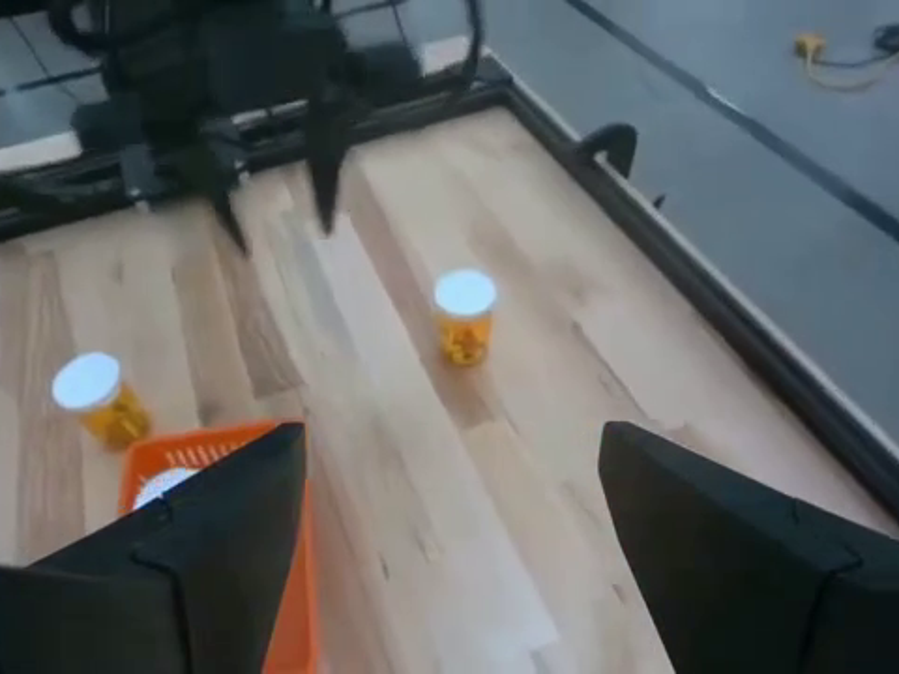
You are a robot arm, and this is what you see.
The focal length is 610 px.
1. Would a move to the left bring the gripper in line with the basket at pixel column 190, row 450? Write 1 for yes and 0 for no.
1
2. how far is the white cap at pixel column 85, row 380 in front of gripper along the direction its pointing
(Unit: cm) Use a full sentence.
The axial distance from the jaws to the white cap at pixel column 85, row 380 is 27.4 cm.
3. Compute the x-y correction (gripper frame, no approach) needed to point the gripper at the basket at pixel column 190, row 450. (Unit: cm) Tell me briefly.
It's 14.4 cm left and 14.7 cm down.
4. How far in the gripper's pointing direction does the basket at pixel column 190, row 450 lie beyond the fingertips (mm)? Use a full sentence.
The forward distance from the fingertips along the approach axis to the basket at pixel column 190, row 450 is 244 mm.
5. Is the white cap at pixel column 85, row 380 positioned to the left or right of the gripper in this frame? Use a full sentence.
To reach the white cap at pixel column 85, row 380, the hand has to go left.
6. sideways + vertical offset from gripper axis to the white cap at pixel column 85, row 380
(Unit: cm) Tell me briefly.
Shift 22.0 cm left and 11.2 cm down.
